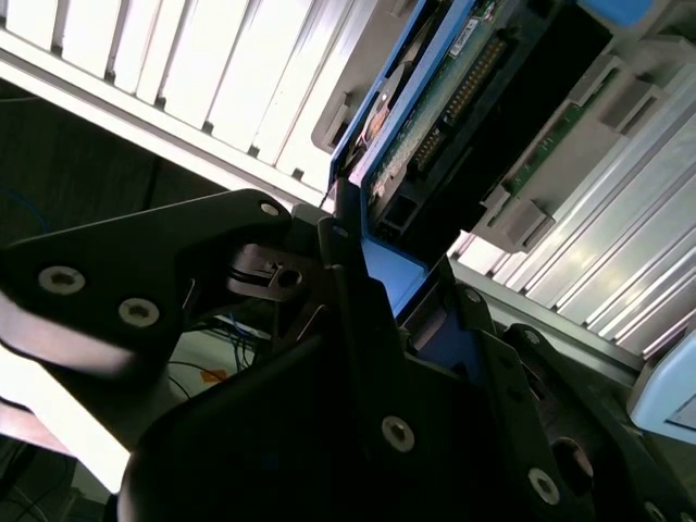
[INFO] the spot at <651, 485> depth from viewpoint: 8.1 centimeters.
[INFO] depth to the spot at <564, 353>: 44.3 centimeters.
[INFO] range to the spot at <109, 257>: 7.6 centimeters.
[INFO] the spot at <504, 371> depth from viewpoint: 9.0 centimeters.
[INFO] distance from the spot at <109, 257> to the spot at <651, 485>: 11.0 centimeters.
